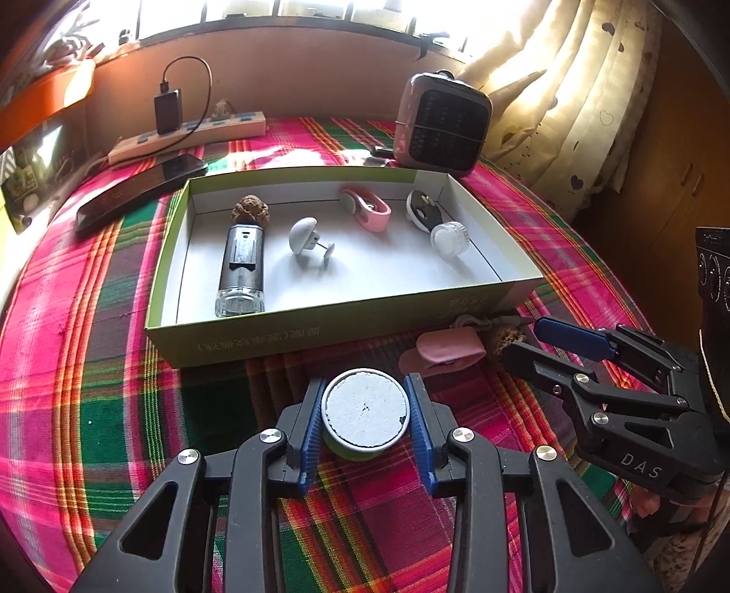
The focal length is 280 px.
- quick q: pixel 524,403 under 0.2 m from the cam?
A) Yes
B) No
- A)
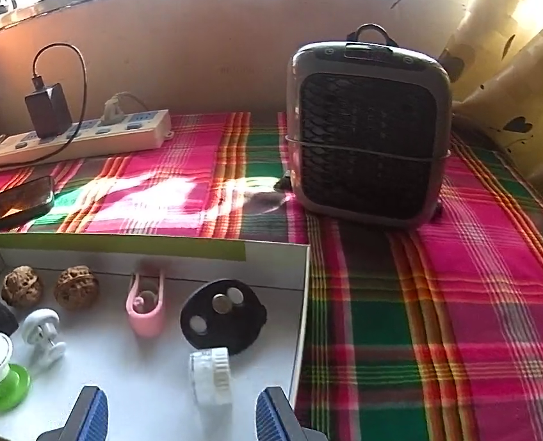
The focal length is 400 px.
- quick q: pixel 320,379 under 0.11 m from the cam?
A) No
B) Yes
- A)
